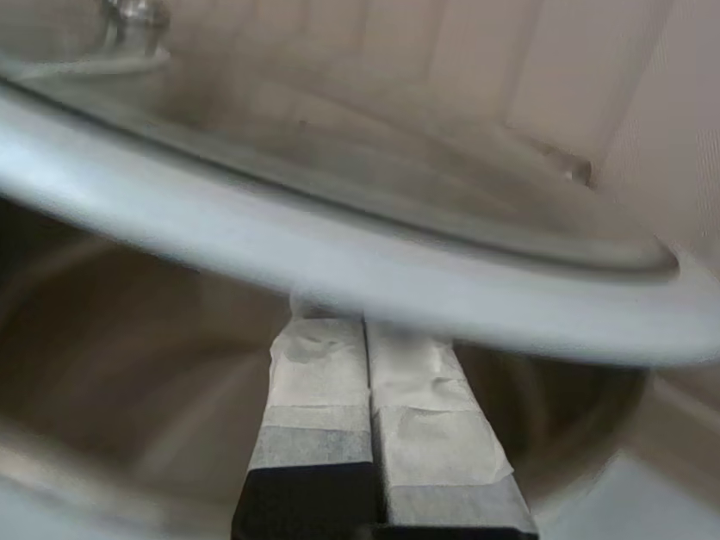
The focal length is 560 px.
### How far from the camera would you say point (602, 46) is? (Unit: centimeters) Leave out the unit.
34.7

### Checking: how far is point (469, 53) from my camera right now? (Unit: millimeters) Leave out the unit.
410

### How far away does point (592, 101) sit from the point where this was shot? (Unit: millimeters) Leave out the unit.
357

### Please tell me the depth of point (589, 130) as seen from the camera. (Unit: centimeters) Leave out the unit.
36.1

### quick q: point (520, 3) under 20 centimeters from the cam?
No.

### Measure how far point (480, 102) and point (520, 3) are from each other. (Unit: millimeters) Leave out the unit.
67

